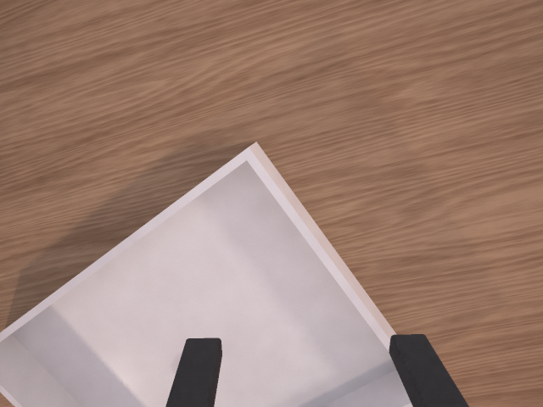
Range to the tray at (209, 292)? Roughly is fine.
about 305 millimeters
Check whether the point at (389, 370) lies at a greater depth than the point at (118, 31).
yes
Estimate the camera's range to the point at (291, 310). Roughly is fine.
about 302 millimeters
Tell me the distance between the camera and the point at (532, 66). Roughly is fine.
about 239 millimeters
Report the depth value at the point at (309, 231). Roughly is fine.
about 242 millimeters
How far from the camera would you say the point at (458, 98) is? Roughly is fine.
about 248 millimeters
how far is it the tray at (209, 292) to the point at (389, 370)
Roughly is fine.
about 176 millimeters
